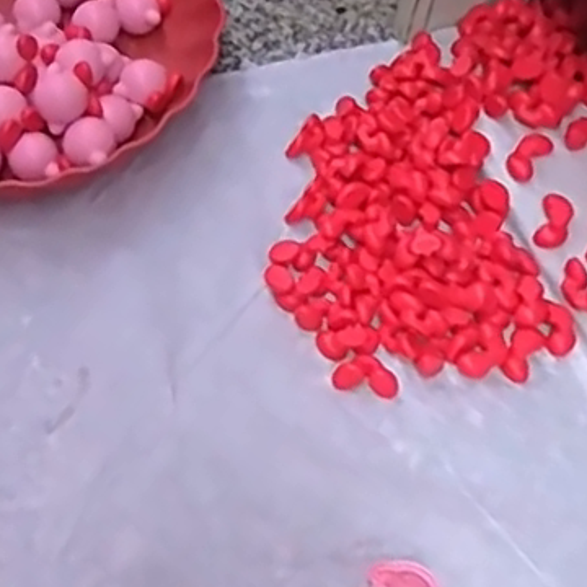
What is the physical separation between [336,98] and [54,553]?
30.7cm

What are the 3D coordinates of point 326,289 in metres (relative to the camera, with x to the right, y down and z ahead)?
(0.017, -0.003, 0.494)

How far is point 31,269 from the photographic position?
48.8cm

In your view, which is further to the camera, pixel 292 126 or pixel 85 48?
pixel 292 126

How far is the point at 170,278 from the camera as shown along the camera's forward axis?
0.490 m

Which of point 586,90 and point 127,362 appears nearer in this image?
point 127,362

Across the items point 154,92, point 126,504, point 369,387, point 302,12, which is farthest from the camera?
point 302,12

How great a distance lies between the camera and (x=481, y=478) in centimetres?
45.8

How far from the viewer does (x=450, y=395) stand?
47.9 cm

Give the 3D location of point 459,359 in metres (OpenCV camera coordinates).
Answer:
(0.081, 0.032, 0.483)

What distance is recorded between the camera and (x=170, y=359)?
46.9cm

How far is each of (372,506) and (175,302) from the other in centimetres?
13.9

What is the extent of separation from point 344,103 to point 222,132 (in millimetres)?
76

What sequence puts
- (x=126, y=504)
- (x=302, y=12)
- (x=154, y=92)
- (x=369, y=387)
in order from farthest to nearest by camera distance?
(x=302, y=12), (x=154, y=92), (x=369, y=387), (x=126, y=504)

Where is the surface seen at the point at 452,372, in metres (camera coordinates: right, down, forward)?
(0.079, 0.039, 0.487)

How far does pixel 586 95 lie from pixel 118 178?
277 millimetres

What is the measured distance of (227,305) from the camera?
48.9 centimetres

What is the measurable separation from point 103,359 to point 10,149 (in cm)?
13.1

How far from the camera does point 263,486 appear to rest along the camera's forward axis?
448mm

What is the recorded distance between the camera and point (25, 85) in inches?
19.57

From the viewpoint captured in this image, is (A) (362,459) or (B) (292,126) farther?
(B) (292,126)

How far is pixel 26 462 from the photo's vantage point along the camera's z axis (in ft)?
1.440

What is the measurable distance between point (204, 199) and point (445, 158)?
0.136m
